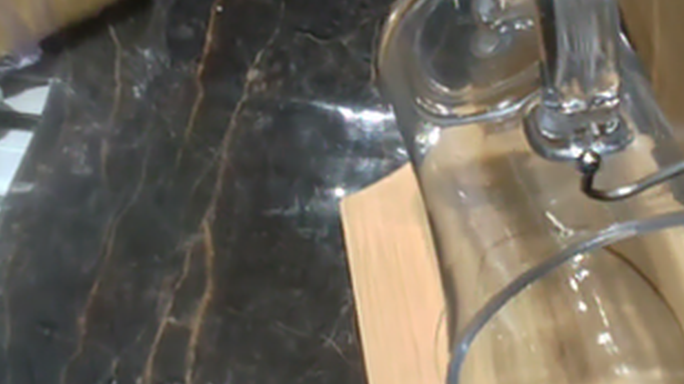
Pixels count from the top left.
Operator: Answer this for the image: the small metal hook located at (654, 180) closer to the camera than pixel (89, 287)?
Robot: Yes
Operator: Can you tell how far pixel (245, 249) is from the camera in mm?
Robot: Looking through the camera, pixel (245, 249) is about 419 mm away.
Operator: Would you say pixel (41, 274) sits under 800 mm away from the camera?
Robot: Yes
